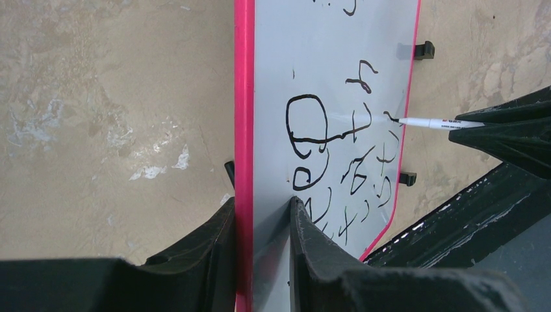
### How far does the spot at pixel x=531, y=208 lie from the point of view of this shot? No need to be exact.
about 16 in

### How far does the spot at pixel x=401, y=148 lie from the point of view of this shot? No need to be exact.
about 13 in

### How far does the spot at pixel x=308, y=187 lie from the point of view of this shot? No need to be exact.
about 6 in

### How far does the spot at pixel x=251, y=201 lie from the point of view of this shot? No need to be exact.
about 5 in

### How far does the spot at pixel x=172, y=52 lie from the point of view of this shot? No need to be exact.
about 11 in

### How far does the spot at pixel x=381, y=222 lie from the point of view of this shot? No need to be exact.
about 12 in

